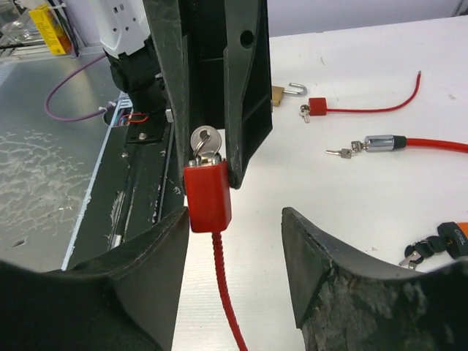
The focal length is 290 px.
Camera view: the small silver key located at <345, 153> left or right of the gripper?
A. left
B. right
B. right
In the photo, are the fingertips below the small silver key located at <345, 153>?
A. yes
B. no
A. yes
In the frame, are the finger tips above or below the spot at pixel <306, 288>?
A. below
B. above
B. above
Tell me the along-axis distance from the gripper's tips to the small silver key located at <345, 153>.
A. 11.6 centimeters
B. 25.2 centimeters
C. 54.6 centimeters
B. 25.2 centimeters
